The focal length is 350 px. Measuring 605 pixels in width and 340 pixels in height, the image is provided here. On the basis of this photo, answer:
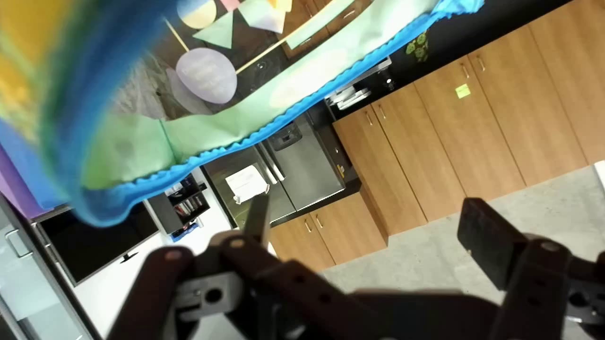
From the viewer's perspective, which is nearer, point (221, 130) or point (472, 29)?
point (221, 130)

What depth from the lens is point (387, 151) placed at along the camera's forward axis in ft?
8.517

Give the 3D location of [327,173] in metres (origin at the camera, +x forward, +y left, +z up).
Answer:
(2.500, -0.176, -0.026)

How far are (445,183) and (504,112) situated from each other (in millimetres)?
611

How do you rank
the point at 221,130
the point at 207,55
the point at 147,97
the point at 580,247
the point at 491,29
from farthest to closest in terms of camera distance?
1. the point at 580,247
2. the point at 491,29
3. the point at 207,55
4. the point at 221,130
5. the point at 147,97

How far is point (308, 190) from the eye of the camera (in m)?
2.593

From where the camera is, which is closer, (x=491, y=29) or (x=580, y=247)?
(x=491, y=29)

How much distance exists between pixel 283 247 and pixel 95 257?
1.813 meters

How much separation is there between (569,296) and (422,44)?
2.712 meters

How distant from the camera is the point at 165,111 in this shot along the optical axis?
250 mm

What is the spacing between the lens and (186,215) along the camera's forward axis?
4227 millimetres

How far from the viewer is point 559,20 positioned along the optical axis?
2.083 metres

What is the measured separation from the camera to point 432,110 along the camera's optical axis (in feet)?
7.958

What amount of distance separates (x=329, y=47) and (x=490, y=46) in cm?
233.1

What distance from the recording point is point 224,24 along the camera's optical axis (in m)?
0.336

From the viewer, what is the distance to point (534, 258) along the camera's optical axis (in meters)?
0.107

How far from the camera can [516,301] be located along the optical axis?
0.269 feet

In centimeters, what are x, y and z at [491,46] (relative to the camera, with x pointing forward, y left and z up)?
(222.4, -120.8, 78.9)

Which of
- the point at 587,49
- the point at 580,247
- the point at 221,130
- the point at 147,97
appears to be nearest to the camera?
the point at 147,97

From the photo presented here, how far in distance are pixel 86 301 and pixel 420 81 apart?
3401 mm

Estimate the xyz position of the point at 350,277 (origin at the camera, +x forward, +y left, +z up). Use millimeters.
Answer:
(3437, -467, -1068)

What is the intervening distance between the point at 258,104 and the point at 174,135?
0.133m

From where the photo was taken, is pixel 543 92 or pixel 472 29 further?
pixel 472 29
